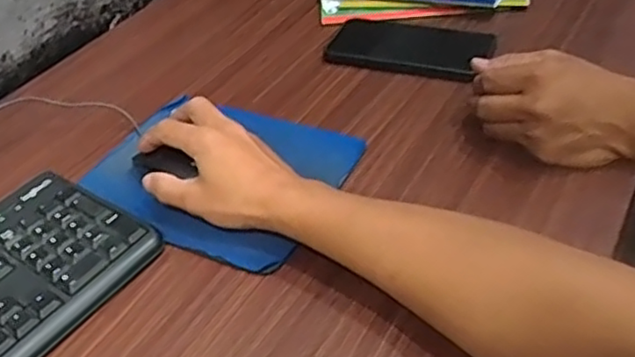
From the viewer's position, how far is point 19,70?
74.0 centimetres

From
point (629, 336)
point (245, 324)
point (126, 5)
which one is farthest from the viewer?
point (126, 5)

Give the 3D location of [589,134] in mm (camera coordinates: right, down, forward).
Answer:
(205, -34, 529)

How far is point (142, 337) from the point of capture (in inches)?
17.18

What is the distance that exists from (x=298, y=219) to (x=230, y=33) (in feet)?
1.259

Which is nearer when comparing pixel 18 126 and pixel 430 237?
pixel 430 237

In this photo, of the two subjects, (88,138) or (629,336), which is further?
(88,138)

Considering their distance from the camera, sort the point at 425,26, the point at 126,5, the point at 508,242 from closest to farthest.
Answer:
the point at 508,242 < the point at 425,26 < the point at 126,5

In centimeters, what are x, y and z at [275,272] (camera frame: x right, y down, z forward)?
(-3.1, 6.7, 47.9)

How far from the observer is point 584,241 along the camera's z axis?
0.546 m

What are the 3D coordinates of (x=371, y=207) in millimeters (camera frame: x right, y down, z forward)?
(35, 19, 451)

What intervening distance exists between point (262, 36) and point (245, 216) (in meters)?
0.344

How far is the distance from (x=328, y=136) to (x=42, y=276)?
10.62 inches

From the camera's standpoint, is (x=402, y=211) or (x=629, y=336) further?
(x=402, y=211)

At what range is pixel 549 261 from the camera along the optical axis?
0.388 m

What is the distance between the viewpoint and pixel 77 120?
0.630 m

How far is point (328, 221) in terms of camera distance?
1.467 feet

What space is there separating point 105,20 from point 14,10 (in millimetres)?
141

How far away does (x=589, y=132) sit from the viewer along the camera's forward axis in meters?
0.528

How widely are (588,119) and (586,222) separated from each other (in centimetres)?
8.2

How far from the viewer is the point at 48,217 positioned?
50.4 cm

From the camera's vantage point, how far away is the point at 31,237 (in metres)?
0.488
